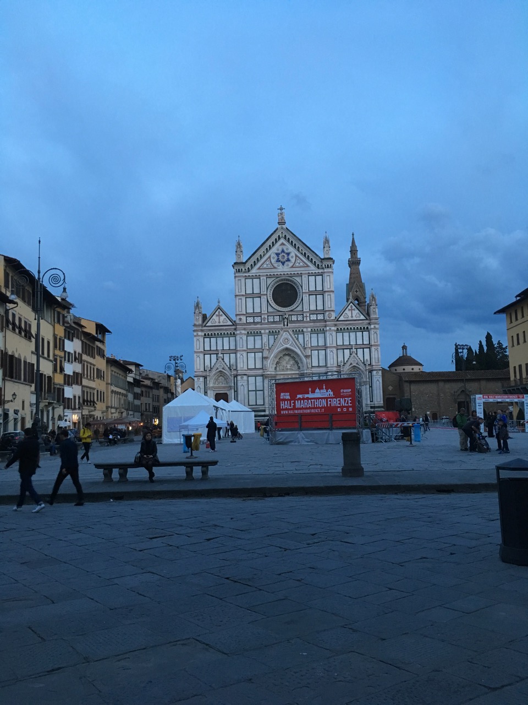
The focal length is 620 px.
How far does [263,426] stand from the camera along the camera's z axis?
1647 inches

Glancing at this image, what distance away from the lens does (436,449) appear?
2309 centimetres

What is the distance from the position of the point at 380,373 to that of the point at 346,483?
56.5 metres

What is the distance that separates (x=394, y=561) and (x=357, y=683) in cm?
280

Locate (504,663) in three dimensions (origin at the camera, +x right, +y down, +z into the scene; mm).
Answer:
(1368, 1769, 3551)

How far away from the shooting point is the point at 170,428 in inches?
1449

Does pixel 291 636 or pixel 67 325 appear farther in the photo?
pixel 67 325

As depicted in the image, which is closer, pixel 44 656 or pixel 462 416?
pixel 44 656

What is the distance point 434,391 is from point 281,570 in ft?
211

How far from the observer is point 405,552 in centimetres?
641

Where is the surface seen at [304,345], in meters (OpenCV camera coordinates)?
(4.61, -0.83, 70.06)

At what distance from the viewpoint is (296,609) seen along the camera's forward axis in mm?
4664

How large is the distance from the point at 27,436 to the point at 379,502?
6.02 meters

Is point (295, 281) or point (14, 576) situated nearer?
point (14, 576)

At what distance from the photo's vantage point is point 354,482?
12.3m

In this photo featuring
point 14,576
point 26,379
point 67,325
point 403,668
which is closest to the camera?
point 403,668

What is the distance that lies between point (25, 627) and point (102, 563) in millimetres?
1912

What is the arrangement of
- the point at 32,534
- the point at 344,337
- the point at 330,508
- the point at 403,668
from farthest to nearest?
the point at 344,337
the point at 330,508
the point at 32,534
the point at 403,668

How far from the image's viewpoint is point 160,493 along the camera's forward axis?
485 inches

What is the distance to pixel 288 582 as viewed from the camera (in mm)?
5410

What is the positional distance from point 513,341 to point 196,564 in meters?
53.5

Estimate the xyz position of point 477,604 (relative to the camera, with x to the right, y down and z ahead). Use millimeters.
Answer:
(1603, 1888, 4676)

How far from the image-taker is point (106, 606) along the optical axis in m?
4.88
